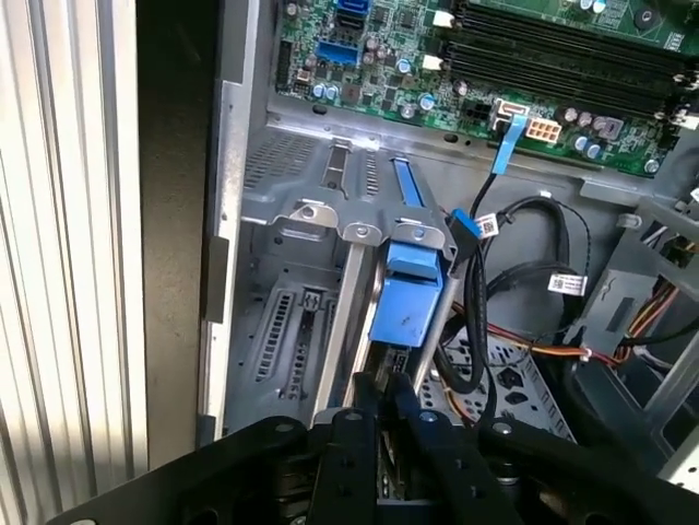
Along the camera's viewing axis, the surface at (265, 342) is 26.2 centimetres out.
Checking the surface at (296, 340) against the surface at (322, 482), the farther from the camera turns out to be the surface at (296, 340).
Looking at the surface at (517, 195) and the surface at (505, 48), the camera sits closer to the surface at (505, 48).
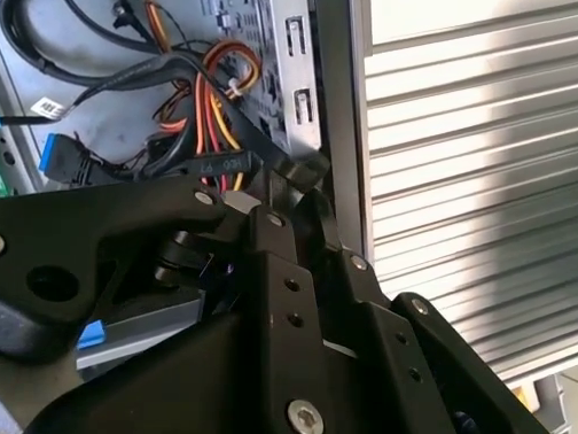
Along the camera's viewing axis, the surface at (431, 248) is 42.1 centimetres out.
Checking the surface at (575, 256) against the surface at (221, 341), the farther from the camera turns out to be the surface at (575, 256).
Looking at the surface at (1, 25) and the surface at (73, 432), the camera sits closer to the surface at (73, 432).
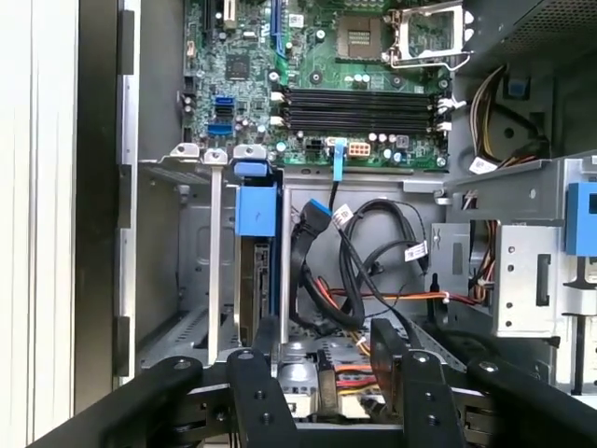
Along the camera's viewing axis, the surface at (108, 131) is 17.8 centimetres out.
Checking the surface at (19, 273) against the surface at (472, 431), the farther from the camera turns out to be the surface at (19, 273).
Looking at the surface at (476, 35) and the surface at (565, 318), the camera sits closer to the surface at (565, 318).
